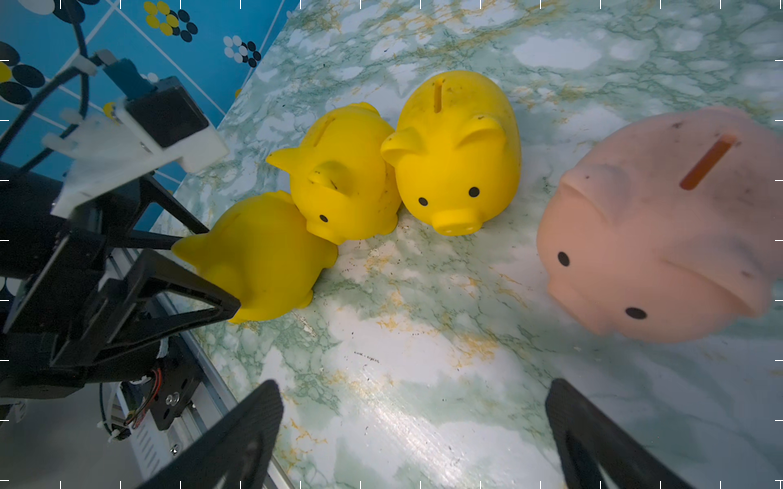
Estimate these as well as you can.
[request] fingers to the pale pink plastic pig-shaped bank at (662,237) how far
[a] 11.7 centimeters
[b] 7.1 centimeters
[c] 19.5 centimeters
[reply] a
